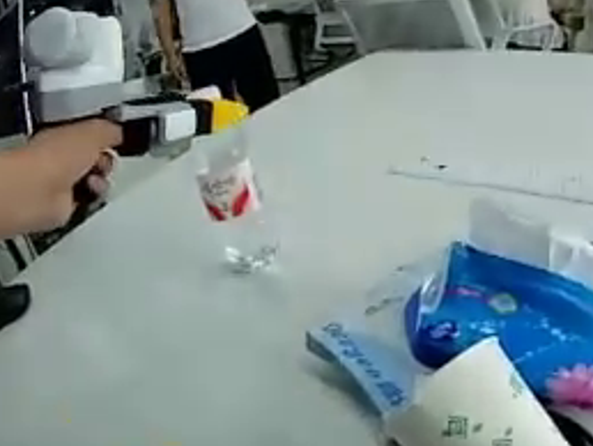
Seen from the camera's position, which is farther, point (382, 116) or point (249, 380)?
point (382, 116)

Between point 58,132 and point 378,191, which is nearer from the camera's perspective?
point 58,132

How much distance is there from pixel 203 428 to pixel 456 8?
101.9 centimetres

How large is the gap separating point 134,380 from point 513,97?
67.9 cm

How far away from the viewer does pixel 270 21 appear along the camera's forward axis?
3.695 m

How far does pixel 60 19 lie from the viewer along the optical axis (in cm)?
27.5

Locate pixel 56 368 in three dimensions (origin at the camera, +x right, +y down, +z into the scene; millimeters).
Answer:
(-263, 142, 453)

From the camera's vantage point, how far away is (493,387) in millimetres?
195

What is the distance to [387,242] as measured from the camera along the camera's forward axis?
466 mm

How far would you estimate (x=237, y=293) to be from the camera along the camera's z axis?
1.538ft

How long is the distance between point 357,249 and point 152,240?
0.973 ft

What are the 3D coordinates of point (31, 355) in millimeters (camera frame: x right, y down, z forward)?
(-319, 140, 491)

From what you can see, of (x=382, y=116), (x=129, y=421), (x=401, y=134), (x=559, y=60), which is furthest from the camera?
(x=559, y=60)

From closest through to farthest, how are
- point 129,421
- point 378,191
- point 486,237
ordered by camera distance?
1. point 486,237
2. point 129,421
3. point 378,191

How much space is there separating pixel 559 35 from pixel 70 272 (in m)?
2.410

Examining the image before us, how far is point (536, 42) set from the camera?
209.8 cm

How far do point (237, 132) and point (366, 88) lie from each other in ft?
1.927

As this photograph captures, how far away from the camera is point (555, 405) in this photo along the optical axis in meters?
0.250

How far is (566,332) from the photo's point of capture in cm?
24.3

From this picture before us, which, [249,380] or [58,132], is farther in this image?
[249,380]

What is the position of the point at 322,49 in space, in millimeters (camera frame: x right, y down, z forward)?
(137, -1224, 3315)

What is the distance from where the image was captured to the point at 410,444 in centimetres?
20.9

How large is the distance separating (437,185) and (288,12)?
3262 millimetres
